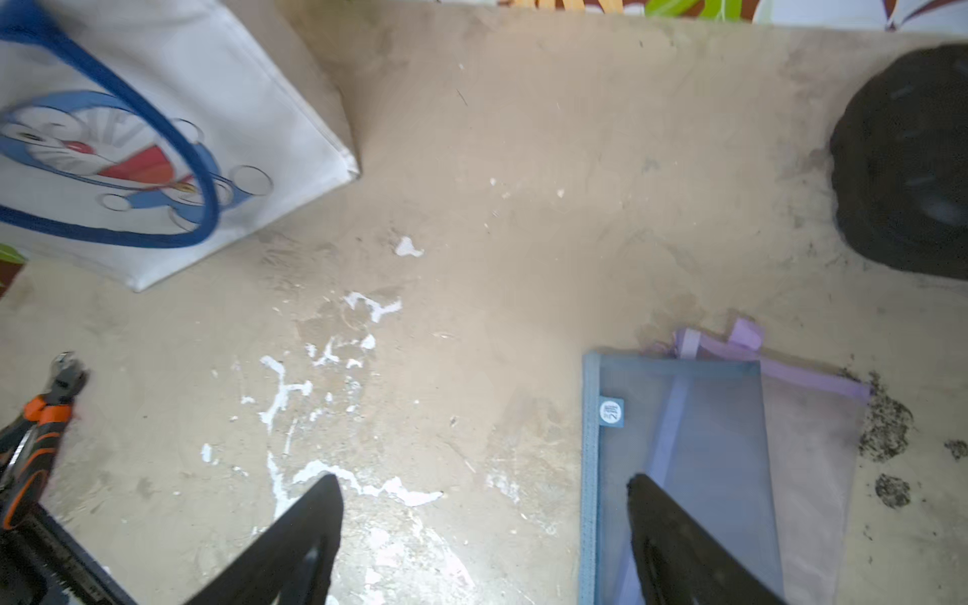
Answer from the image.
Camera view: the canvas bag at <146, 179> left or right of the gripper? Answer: left
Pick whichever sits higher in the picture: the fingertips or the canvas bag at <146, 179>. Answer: the canvas bag at <146, 179>
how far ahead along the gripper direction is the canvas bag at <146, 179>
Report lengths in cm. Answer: 27.0
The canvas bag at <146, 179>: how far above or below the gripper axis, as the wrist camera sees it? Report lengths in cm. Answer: up 4.1
